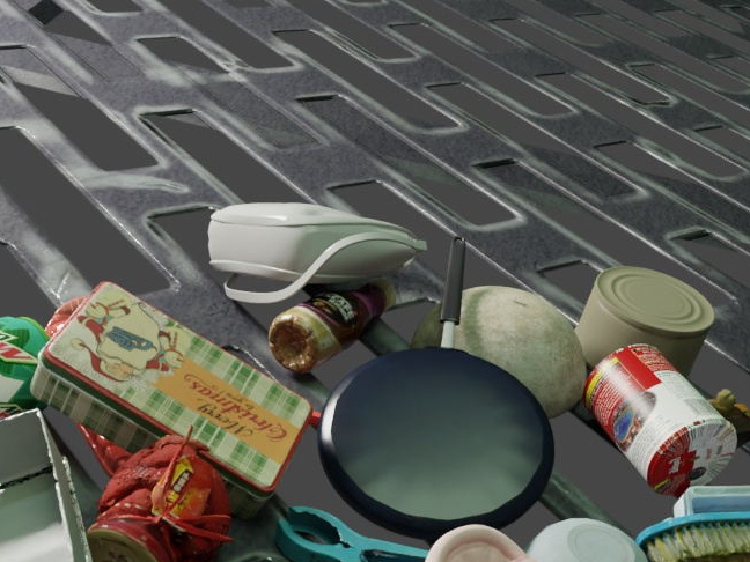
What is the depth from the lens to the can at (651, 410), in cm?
95.8
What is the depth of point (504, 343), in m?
0.994
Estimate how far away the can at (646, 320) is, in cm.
110.0
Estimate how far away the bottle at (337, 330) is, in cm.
102.6
